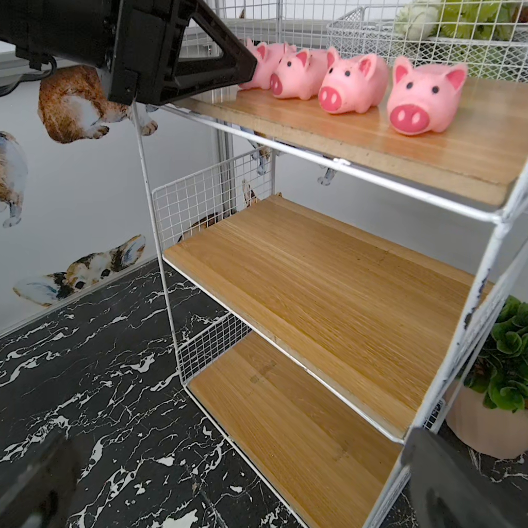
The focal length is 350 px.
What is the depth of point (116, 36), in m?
0.173
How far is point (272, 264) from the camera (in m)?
0.371
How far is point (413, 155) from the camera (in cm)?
15.8
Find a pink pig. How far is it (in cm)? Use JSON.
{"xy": [423, 102], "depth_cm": 16.5}
